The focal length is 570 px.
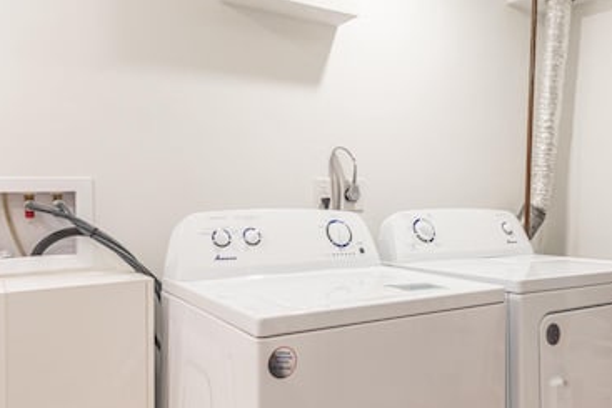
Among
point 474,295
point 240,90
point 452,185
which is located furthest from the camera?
point 452,185

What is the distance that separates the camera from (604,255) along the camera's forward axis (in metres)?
2.47

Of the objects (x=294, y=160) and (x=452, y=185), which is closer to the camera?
(x=294, y=160)

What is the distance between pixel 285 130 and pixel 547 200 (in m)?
1.23

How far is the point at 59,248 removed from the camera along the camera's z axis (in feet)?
5.43

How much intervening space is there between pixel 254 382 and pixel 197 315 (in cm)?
34

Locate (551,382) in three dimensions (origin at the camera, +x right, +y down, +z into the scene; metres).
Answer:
(0.62, 0.45, 1.38)

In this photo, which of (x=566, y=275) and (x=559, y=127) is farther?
(x=559, y=127)

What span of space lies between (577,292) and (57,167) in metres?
1.46

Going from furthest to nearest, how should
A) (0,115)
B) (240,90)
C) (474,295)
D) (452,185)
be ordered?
(452,185) → (240,90) → (0,115) → (474,295)

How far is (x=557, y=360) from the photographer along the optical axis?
1400 mm

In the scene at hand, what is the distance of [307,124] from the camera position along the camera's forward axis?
2061mm

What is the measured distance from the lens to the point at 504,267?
1732 mm

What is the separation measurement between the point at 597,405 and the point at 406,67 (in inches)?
56.4

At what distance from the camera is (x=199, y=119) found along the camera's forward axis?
6.09ft

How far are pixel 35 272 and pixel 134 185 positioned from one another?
13.9 inches

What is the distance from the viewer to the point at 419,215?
6.72 feet

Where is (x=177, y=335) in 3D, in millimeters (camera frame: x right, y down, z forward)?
(-323, 336, 1480)

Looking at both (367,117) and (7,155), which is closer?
(7,155)

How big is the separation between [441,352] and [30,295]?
0.95m

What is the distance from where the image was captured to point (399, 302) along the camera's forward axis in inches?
47.6

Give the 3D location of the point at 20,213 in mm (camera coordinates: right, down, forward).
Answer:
(-762, 27, 1606)

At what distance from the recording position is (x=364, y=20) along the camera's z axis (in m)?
2.19
